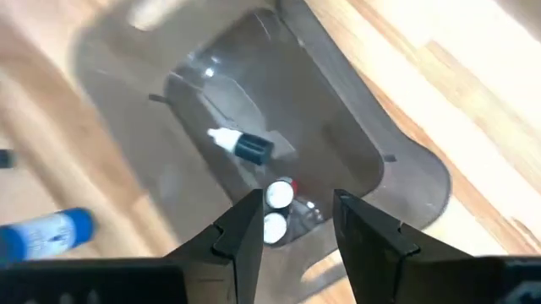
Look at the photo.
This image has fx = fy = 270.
Measured from the fingertips, the bottle at pixel 35,239 is 212 millimetres away.
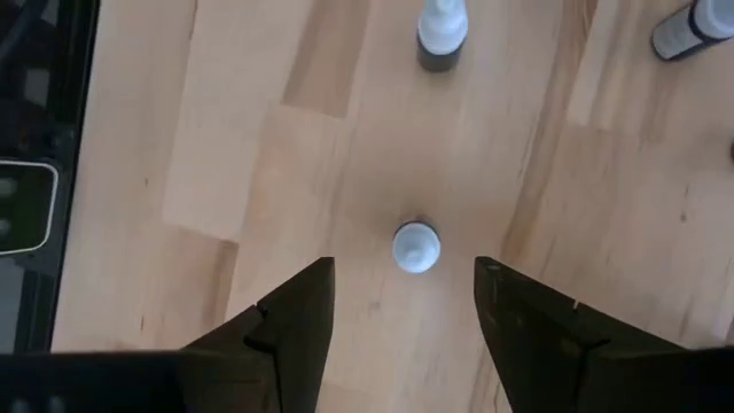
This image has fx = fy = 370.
Measured from the fingertips, the small whitish bottle at pixel 696,28 is 133 millimetres away.
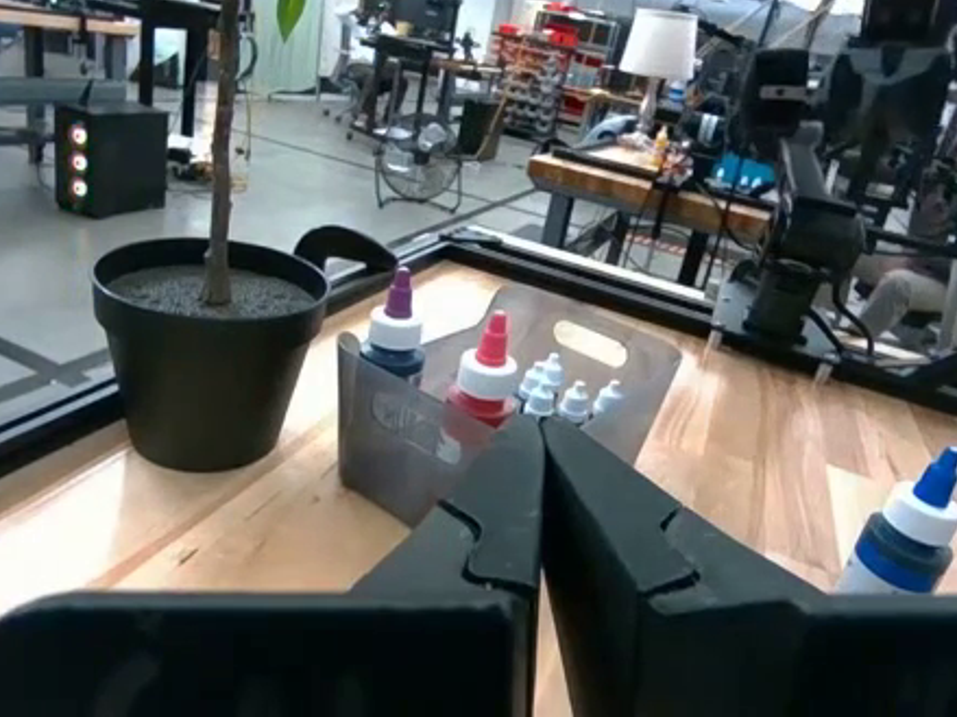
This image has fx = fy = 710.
Measured from the fingertips, the purple-capped bottle at pixel 393,349 is 253 millimetres away.
